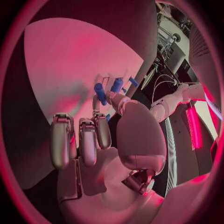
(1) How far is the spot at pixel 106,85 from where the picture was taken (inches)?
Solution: around 5.4 inches
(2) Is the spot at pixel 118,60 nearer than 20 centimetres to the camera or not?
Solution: yes
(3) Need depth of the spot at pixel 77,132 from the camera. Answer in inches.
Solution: around 7.1 inches
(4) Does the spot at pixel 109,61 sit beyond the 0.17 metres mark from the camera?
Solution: no
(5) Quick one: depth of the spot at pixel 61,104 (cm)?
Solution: around 8.8 centimetres
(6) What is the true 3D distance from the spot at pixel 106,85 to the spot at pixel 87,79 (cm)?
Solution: around 4.7 centimetres
